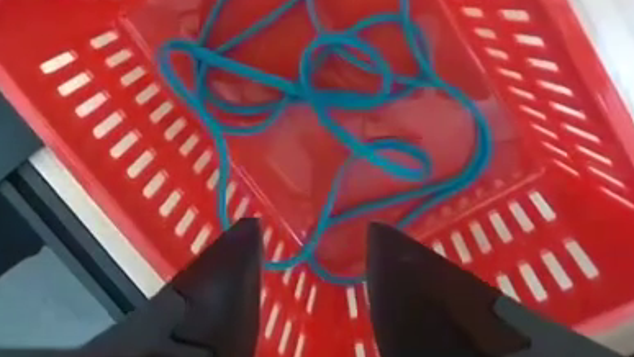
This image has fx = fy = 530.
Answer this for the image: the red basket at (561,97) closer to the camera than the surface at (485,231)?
Yes.
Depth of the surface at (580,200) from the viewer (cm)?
15.9 cm.
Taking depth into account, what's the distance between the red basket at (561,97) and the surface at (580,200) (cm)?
4.2 cm.
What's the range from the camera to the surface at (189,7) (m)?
0.163 m.
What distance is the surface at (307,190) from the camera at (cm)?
18.7 cm.
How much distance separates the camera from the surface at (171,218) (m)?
0.147 m.
